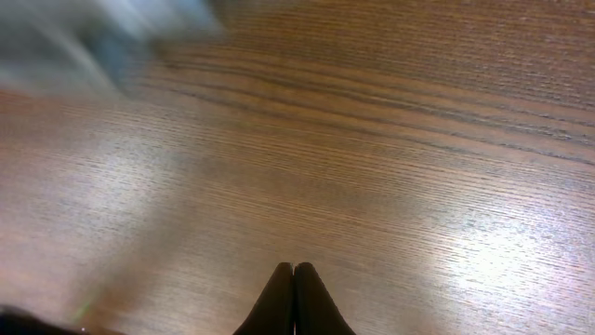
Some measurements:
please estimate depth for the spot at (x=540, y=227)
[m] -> 0.194
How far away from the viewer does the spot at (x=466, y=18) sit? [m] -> 0.162
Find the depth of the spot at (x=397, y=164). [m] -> 0.200
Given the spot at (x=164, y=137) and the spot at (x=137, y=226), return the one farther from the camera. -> spot at (x=137, y=226)
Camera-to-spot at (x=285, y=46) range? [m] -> 0.188
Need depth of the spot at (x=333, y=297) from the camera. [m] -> 0.256
